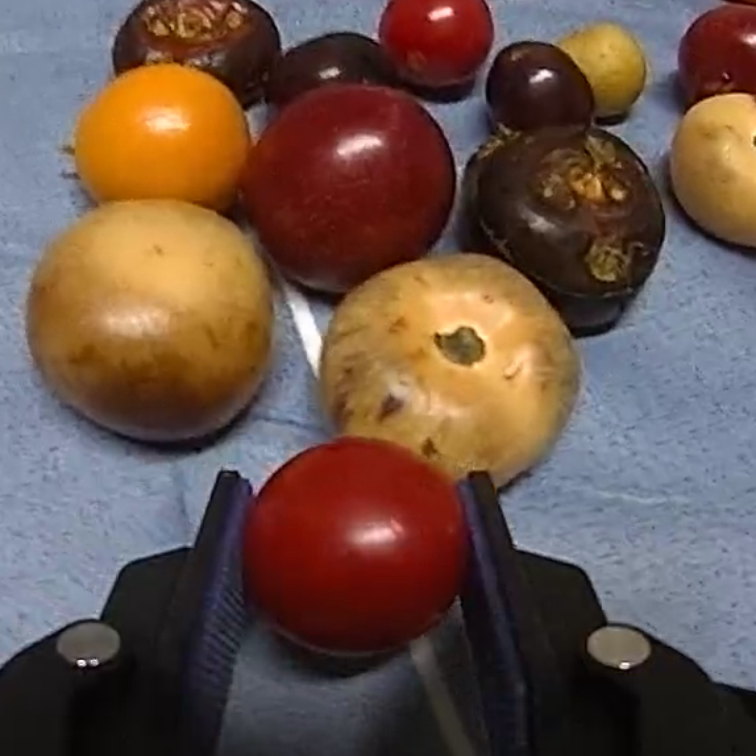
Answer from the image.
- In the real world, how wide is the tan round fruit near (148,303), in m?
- 0.042 meters, roughly.
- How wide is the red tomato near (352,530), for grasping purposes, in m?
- 0.029 meters, roughly.
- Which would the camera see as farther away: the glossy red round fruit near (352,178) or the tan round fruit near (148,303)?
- The glossy red round fruit.
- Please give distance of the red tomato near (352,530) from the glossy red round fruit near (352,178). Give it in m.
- approx 0.071 meters
